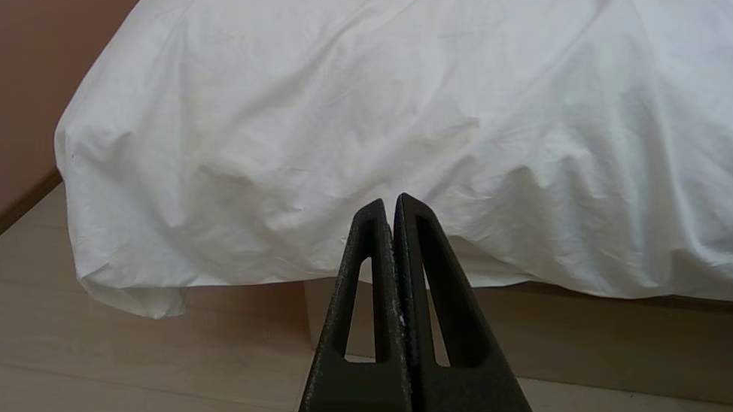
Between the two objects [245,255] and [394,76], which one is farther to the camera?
[245,255]

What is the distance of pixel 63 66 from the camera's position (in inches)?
55.32

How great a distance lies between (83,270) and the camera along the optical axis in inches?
20.94

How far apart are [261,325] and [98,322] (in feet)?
1.12

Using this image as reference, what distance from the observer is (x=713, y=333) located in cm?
73.1

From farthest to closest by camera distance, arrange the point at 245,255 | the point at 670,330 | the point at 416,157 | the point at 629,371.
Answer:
the point at 629,371, the point at 670,330, the point at 245,255, the point at 416,157

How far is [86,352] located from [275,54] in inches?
29.01

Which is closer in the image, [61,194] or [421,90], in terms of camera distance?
[421,90]

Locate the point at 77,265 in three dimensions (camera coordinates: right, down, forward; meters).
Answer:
(-0.323, 0.066, 0.533)

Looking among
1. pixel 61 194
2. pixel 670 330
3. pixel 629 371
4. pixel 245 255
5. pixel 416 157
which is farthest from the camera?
pixel 61 194

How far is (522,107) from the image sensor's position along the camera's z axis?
477mm

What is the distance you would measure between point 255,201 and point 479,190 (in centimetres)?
23.8

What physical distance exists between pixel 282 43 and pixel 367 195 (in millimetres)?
189

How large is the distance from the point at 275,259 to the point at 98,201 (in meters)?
0.21

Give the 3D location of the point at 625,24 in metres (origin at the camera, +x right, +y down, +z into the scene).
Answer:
(0.244, -0.171, 0.485)

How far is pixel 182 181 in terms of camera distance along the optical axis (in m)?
0.55

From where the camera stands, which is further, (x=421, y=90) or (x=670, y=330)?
(x=670, y=330)

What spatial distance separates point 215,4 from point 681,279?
1.942 feet

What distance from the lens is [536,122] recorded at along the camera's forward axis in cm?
47.5

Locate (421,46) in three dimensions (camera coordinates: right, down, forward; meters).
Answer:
(0.055, -0.165, 0.522)

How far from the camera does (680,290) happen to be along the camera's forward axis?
1.787ft

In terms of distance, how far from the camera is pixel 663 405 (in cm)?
83.6

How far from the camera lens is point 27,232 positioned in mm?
1208
